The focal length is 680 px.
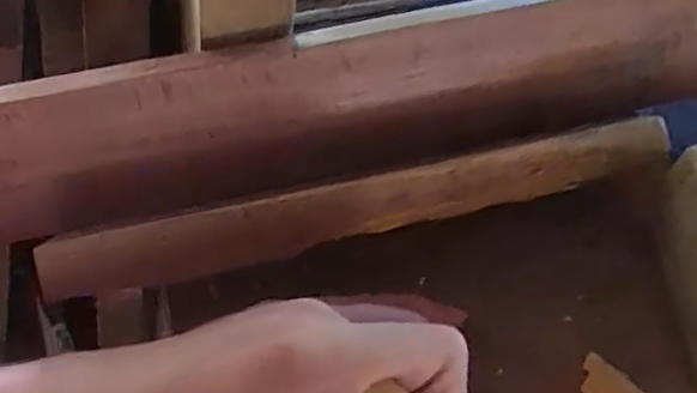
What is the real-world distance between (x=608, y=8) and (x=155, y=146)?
0.625 ft

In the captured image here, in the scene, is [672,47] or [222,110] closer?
[222,110]

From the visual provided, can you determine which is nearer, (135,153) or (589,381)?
(589,381)

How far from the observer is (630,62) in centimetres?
29.3

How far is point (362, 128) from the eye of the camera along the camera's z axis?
11.24 inches

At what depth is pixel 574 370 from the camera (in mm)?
240

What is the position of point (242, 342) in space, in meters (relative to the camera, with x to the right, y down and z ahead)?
(-0.030, 0.041, 0.191)

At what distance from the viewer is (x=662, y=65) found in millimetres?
297

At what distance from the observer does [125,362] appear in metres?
0.205

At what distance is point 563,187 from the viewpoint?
265 millimetres

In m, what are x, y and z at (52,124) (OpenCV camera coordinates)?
(-0.109, -0.027, 0.250)

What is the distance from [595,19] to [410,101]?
8.3 cm

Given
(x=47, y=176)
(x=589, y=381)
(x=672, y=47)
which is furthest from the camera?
(x=672, y=47)

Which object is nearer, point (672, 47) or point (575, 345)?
point (575, 345)

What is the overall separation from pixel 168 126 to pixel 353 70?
0.247 feet

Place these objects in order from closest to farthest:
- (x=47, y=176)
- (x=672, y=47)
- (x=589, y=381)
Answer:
(x=589, y=381), (x=47, y=176), (x=672, y=47)

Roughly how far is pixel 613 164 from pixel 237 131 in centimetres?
14.8

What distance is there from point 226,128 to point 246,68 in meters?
0.027

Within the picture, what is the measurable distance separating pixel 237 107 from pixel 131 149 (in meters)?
0.045

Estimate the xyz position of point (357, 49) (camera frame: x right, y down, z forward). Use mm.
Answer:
(3, -56, 261)

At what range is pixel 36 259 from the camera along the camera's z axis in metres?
0.234

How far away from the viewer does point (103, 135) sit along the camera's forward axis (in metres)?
0.257

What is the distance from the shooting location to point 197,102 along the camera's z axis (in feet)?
0.849
